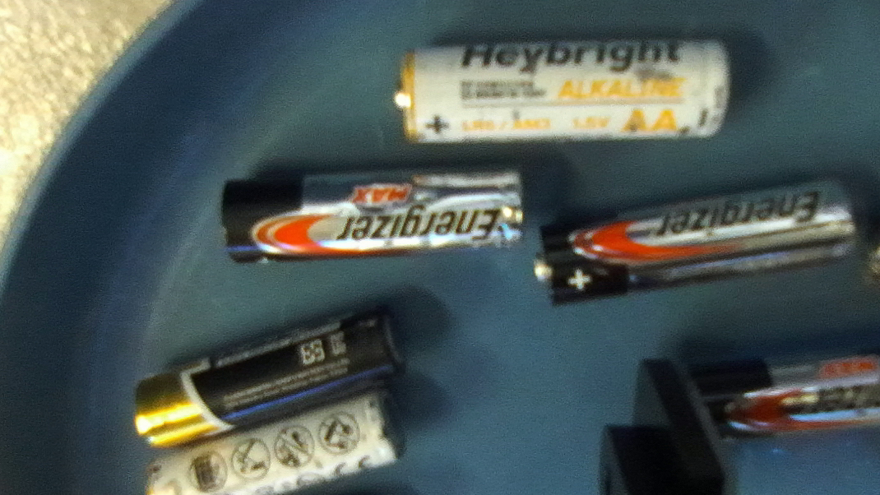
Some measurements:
The true width of the battery located at x=639, y=88 is 0.014 m.
Judging from the image, the battery located at x=639, y=88 is about 0.049 m long.
The camera sees the battery located at x=639, y=88 at a depth of 0.129 m.
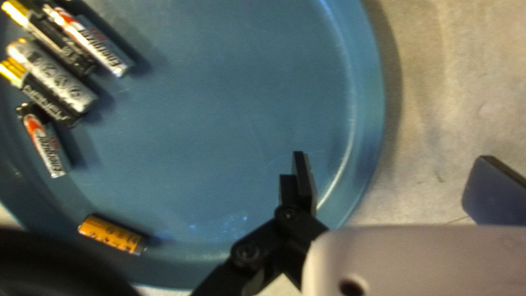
The camera sees the blue dish at a depth of 0.176 m.
